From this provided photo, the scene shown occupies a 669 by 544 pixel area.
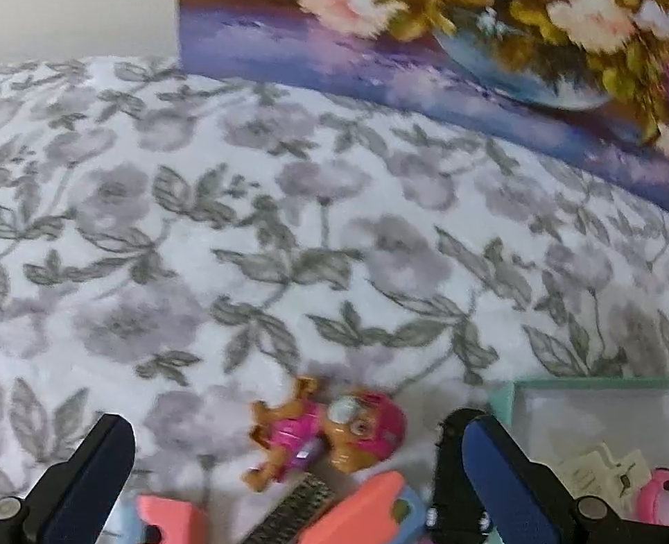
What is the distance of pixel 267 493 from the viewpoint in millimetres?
198

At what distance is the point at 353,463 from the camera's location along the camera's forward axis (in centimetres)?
18.8

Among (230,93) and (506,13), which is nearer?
(506,13)

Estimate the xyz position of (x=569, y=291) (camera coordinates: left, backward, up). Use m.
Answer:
(-0.178, -0.286, -0.012)

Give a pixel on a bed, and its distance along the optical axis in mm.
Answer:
[159,214], 278 mm

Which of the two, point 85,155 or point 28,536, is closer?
point 28,536

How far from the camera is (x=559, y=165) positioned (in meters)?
0.36

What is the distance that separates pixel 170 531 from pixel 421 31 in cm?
38.4

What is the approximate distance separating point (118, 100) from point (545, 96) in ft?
1.27

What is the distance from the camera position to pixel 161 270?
0.26 meters

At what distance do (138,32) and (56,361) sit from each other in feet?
1.11

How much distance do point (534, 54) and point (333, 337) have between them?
286 mm

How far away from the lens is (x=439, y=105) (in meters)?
0.36

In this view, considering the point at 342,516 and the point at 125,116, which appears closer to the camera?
the point at 342,516

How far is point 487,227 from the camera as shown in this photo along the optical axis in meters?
0.31

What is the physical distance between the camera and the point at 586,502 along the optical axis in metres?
0.07

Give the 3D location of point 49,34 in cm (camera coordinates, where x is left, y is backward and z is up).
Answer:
(32.0, -35.6, 28.7)

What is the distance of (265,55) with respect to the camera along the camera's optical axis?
1.135ft
